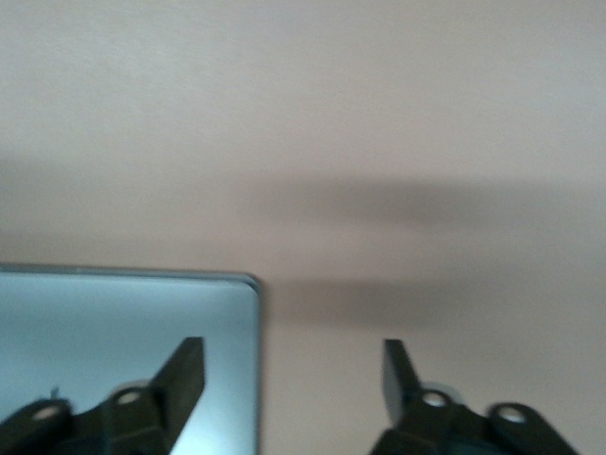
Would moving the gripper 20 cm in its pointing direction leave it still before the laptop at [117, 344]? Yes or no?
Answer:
no
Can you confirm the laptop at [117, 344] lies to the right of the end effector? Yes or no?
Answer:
no
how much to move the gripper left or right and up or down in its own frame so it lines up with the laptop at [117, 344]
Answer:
left: 13.7 cm, down: 5.0 cm
